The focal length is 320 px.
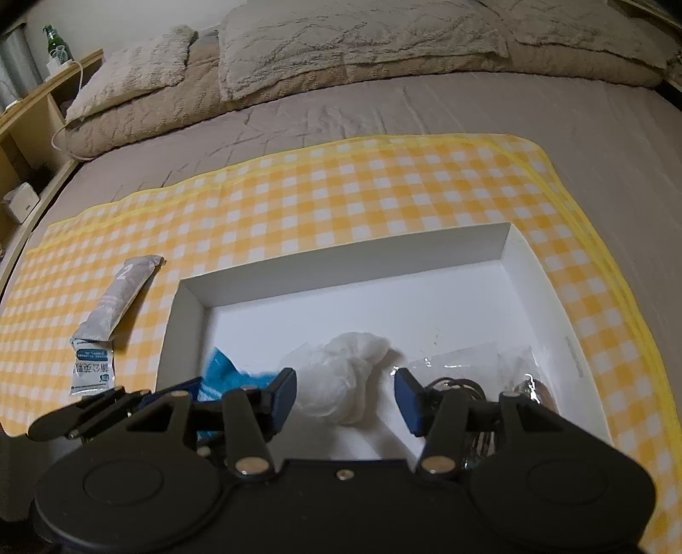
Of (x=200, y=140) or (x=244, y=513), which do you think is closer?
(x=244, y=513)

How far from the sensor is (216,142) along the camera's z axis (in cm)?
53.3

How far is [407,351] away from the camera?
0.836ft

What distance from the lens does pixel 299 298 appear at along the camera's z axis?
0.975 ft

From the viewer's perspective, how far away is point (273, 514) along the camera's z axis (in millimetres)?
43

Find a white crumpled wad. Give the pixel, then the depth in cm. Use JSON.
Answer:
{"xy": [341, 379], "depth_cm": 19.6}

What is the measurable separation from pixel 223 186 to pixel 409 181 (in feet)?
0.881

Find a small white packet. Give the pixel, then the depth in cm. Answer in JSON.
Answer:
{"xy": [91, 370], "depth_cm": 27.0}

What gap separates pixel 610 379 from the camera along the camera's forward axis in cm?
20.5

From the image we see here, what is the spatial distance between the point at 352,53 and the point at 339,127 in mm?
273

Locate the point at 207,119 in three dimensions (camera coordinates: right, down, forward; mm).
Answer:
(-338, -423, 619)

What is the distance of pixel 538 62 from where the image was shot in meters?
0.544

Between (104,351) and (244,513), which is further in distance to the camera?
(104,351)

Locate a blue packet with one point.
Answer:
[221, 375]

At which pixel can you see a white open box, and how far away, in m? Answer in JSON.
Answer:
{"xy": [349, 264], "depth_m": 0.281}

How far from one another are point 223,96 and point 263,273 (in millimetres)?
564

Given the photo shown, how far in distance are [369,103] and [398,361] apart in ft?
1.628

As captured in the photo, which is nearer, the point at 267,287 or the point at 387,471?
the point at 387,471

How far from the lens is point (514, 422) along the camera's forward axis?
0.069 metres

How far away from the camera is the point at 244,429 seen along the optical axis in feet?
0.228

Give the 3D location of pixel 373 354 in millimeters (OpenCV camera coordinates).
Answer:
(17, 41, 223)
